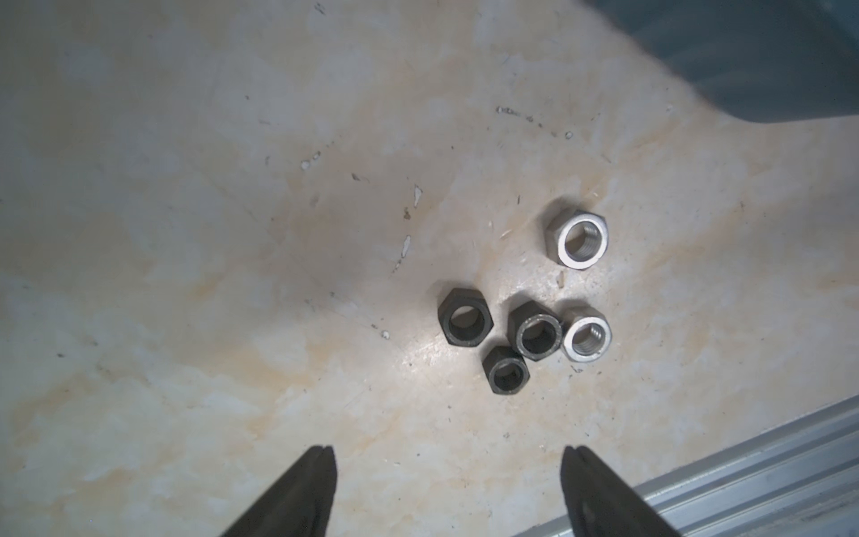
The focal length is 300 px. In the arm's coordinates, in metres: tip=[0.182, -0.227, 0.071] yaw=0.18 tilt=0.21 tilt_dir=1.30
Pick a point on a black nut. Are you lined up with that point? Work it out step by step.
Black nut: pixel (466, 329)
Going straight down, the gripper lands at: (428, 353)
Error right in the image ≈ 0.019 m
Error up in the image ≈ 0.014 m
Image right, in the arm's axes = (cos(yaw), sin(yaw)) = (cos(0.18), sin(0.18)) = (0.984, 0.179)
Image up, in the arm's axes = (-sin(yaw), cos(yaw)) = (-0.179, 0.984)
Move = error right · image right + error up · image up = 0.019 · (0.984, 0.179) + 0.014 · (-0.179, 0.984) = (0.016, 0.017) m
Target = tip + move = (0.182, -0.227) + (0.016, 0.017) = (0.198, -0.210) m
Length of the move = √(0.016² + 0.017²) = 0.023 m
Lined up (within 0.02 m)? 0.023 ≥ 0.02, so no
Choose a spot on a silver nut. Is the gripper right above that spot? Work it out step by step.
Silver nut: pixel (574, 250)
Going straight down, the gripper lands at: (428, 353)
Error right in the image ≈ 0.070 m
Error up in the image ≈ 0.049 m
Image right, in the arm's axes = (cos(yaw), sin(yaw)) = (cos(0.18), sin(0.18)) = (0.984, 0.179)
Image up, in the arm's axes = (-sin(yaw), cos(yaw)) = (-0.179, 0.984)
Move = error right · image right + error up · image up = 0.070 · (0.984, 0.179) + 0.049 · (-0.179, 0.984) = (0.060, 0.061) m
Target = tip + move = (0.182, -0.227) + (0.060, 0.061) = (0.242, -0.166) m
Length of the move = √(0.060² + 0.061²) = 0.086 m
Lined up (within 0.02 m)? 0.086 ≥ 0.02, so no
